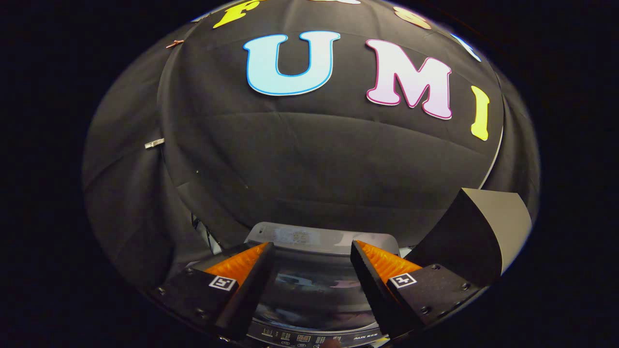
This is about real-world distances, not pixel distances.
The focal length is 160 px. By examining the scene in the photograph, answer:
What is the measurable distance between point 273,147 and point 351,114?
29.9cm

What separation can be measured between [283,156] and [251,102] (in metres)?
0.261

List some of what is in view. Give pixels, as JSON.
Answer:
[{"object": "washing machine", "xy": [319, 239]}]

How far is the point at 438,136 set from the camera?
0.442 meters

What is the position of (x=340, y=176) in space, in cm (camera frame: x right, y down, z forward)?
(10.1, -2.0, 59.7)

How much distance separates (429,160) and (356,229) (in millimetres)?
543

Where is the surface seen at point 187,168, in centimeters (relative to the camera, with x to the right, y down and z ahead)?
(-64.0, -7.2, 61.3)

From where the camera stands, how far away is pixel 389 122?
45.4 centimetres

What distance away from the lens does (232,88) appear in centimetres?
41.2

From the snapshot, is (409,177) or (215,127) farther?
(409,177)

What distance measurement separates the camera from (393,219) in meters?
0.725

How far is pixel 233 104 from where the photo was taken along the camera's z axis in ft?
1.480

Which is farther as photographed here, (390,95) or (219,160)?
(219,160)

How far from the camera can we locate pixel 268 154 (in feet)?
1.869

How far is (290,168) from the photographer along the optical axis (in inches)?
23.49

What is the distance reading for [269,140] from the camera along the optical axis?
1.753ft

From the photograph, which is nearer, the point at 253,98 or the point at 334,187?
the point at 253,98

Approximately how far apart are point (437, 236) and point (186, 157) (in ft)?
3.218
